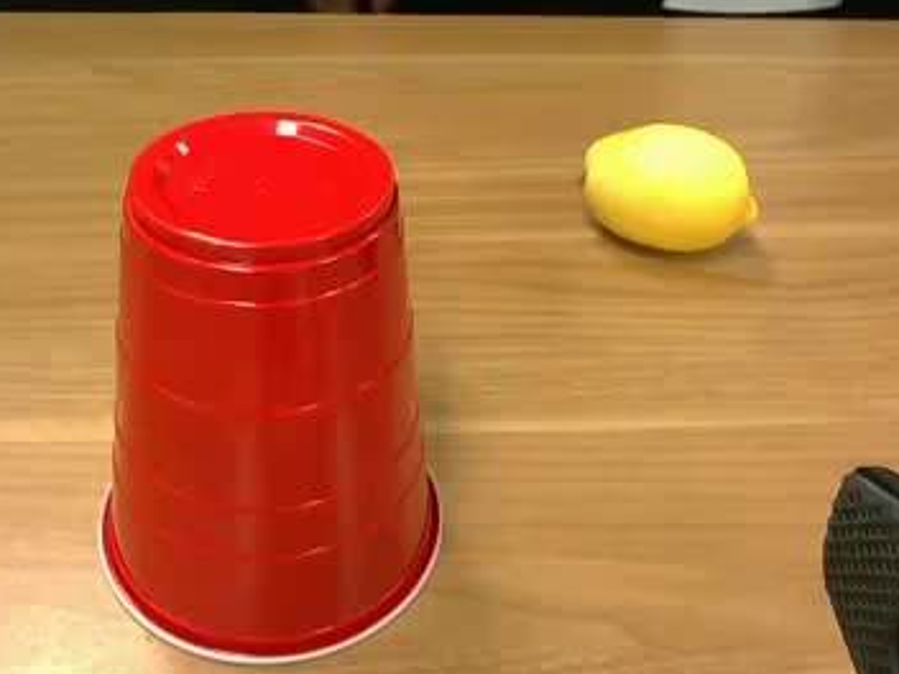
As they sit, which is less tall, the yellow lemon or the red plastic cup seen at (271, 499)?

the yellow lemon

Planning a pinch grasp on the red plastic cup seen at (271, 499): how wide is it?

roughly 6.9 centimeters

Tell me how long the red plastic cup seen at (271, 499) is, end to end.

roughly 13.6 centimeters

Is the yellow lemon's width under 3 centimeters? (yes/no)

no

